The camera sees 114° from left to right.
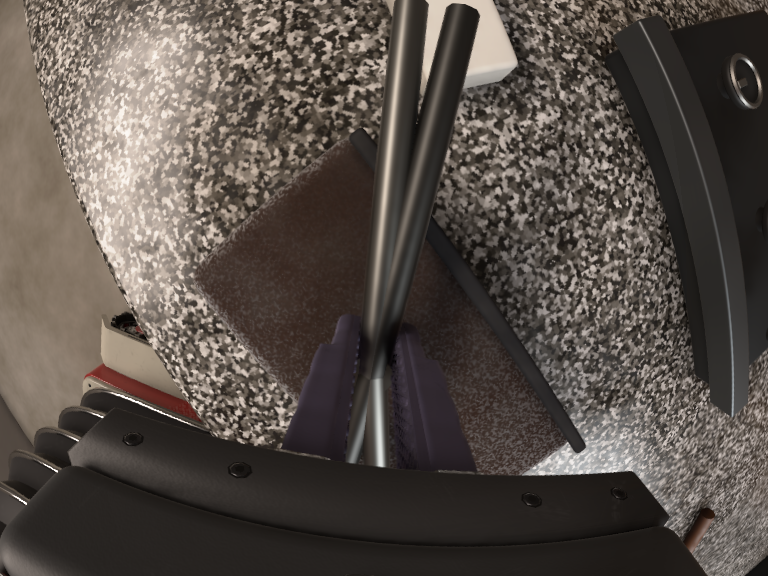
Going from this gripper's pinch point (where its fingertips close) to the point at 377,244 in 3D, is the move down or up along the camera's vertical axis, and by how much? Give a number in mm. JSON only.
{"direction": "up", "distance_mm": 47}

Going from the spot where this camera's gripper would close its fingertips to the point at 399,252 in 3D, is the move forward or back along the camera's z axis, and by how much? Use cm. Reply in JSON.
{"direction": "back", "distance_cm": 3.9}

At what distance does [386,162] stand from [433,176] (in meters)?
0.021

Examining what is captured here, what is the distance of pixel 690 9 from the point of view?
24.4 cm

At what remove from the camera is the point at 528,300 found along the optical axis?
314mm

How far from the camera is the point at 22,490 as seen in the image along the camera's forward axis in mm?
325

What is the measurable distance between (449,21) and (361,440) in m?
0.213

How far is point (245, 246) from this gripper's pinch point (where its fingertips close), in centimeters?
9.2

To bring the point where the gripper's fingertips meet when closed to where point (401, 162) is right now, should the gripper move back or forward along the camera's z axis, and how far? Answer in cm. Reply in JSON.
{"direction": "back", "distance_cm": 4.9}

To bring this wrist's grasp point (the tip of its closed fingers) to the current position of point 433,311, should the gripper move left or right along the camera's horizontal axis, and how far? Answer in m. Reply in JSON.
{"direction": "right", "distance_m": 0.033}

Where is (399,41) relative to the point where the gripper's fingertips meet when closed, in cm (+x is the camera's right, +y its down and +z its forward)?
(1.1, -13.4, -6.4)

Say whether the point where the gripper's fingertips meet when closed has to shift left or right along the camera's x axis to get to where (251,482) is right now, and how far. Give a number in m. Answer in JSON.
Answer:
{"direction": "left", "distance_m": 0.020}

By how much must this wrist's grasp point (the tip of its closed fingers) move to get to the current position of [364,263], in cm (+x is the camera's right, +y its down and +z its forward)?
(-0.7, -4.2, 1.1)

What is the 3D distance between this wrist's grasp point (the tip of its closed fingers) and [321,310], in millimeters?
39

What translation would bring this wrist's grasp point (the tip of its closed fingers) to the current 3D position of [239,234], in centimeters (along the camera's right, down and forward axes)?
(-8.0, -5.9, 0.7)

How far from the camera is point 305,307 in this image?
0.730 ft

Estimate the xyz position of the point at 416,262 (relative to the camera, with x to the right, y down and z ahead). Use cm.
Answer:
(1.5, -1.1, 17.2)

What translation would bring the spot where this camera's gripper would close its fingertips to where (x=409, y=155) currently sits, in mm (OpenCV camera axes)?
(15, -85, -47)

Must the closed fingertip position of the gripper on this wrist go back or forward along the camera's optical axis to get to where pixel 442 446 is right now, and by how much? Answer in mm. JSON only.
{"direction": "back", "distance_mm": 107}

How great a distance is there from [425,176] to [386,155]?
1.9 cm
